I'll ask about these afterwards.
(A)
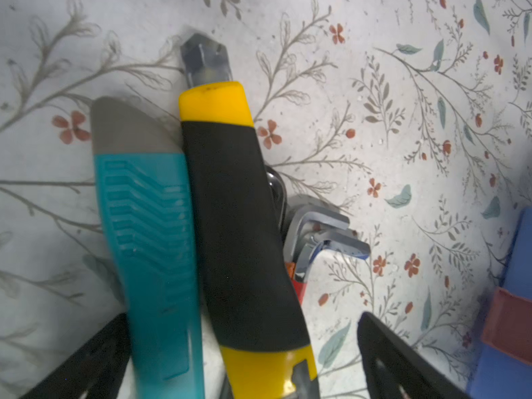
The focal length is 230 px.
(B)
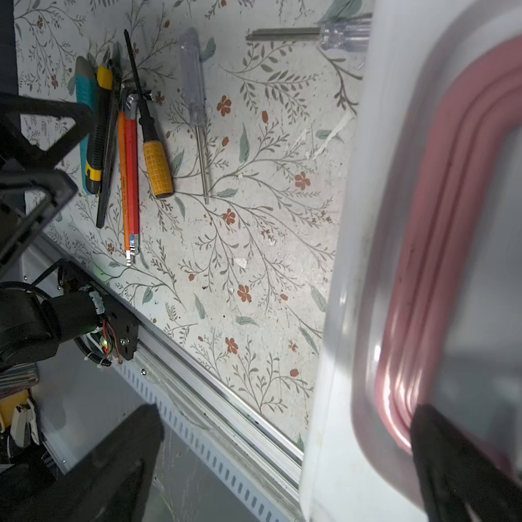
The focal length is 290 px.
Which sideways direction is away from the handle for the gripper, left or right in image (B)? right
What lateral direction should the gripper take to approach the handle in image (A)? left
